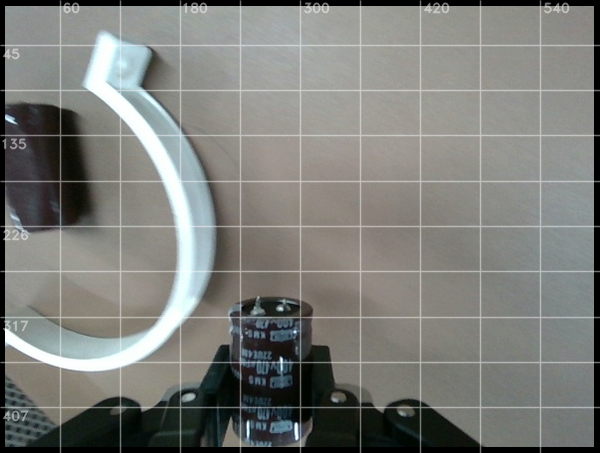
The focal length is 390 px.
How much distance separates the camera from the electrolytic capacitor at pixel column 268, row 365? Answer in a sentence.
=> The photo places the electrolytic capacitor at pixel column 268, row 365 at a depth of 5.0 inches.
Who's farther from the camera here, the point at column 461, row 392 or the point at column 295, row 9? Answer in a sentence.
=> In terms of distance to the camera, between the point at column 461, row 392 and the point at column 295, row 9 the larger belongs to the point at column 461, row 392.
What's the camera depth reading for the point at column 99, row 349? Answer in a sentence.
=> In this image, the depth of the point at column 99, row 349 is roughly 8.6 inches.
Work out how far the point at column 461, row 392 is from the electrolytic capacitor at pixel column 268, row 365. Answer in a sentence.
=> The estimated distance from the electrolytic capacitor at pixel column 268, row 365 to the point at column 461, row 392 is 4.7 inches.
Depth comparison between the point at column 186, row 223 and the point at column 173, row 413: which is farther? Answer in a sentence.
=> Of the point at column 186, row 223 and the point at column 173, row 413, the camera is farther from the point at column 186, row 223.
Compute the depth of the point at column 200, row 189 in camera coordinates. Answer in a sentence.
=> The estimated depth of the point at column 200, row 189 from the camera is 7.3 inches.
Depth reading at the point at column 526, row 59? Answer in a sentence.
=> The point at column 526, row 59 is at a depth of 6.0 inches.
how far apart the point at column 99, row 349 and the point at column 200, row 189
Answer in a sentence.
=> Measured in 3D, the distance from the point at column 99, row 349 to the point at column 200, row 189 is 4.6 inches.
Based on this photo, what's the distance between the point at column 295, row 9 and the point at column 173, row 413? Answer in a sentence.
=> distance from the point at column 295, row 9 to the point at column 173, row 413 is roughly 6.3 inches
